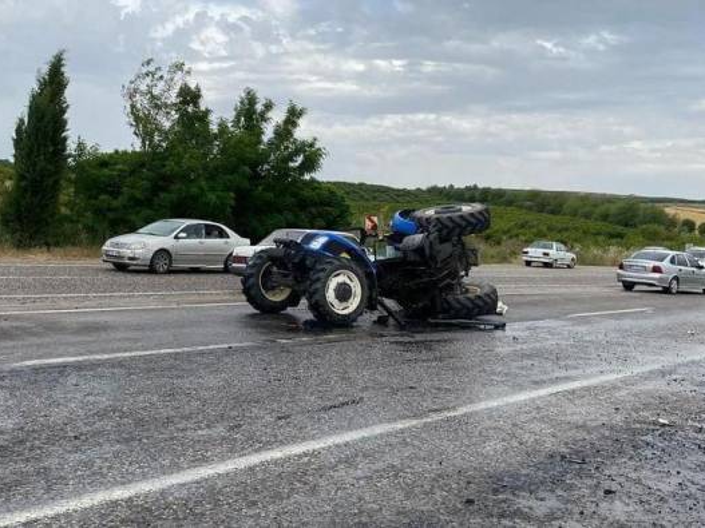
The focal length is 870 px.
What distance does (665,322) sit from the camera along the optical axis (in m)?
15.4

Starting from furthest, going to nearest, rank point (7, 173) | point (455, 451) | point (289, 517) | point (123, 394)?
point (7, 173) > point (123, 394) > point (455, 451) > point (289, 517)

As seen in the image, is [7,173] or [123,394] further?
[7,173]

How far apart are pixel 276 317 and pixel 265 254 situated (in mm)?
920

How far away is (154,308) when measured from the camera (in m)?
13.5

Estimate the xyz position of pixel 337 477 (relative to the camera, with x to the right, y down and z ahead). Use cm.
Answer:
(-8, 117, 475)

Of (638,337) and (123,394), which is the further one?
(638,337)

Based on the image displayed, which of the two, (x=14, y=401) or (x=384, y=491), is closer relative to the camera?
(x=384, y=491)

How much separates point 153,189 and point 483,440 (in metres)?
27.6

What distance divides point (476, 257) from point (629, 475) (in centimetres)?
725

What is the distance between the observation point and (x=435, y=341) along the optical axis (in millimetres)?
10742

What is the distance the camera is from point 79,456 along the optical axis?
494 centimetres

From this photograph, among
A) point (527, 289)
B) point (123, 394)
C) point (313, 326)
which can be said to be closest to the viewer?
point (123, 394)

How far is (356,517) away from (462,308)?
27.4 ft

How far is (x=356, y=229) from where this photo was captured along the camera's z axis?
12.1 metres

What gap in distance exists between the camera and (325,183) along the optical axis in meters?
36.6

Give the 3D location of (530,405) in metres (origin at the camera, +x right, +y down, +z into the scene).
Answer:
(1.45, 1.16, 7.03)

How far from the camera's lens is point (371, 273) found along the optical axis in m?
11.7

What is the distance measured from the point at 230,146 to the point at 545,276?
43.0 ft

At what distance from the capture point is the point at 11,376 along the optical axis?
23.5 feet

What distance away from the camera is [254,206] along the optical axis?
3418 centimetres

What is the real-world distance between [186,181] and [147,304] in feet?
59.3

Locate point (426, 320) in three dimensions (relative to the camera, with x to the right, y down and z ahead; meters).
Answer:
(1.08, 0.83, 12.70)
